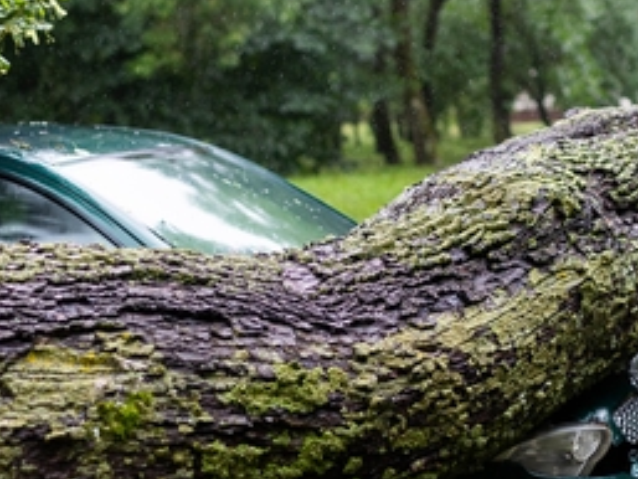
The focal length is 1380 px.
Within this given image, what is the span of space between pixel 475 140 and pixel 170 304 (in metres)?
27.3

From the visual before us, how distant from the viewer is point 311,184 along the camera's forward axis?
21.5 meters

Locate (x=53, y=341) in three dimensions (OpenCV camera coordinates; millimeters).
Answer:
(-584, 226, 3117)

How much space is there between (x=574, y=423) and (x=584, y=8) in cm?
2168

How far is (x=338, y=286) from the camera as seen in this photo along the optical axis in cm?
376

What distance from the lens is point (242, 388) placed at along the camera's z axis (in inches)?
129

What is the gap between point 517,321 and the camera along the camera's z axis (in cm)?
389

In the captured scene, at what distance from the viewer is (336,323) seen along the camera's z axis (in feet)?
11.8

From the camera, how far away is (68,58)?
78.6ft

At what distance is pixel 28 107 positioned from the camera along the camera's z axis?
79.3 ft

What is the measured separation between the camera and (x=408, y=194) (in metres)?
4.54

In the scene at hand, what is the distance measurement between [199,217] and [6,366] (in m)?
1.86

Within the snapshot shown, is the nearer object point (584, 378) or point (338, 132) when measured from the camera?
point (584, 378)

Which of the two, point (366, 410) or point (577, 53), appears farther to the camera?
point (577, 53)

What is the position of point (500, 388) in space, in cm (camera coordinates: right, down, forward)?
(50, 41, 379)

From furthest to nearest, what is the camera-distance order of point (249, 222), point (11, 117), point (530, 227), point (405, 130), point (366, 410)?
point (405, 130) > point (11, 117) > point (249, 222) > point (530, 227) > point (366, 410)

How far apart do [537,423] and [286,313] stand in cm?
93

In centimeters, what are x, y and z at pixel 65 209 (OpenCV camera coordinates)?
(-81, -10, 456)

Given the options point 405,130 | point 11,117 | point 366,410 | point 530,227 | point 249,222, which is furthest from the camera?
point 405,130

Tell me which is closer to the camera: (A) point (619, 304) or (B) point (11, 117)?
(A) point (619, 304)

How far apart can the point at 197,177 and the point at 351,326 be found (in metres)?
1.73

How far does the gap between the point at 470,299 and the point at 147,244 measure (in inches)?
43.7

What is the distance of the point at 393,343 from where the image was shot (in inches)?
143
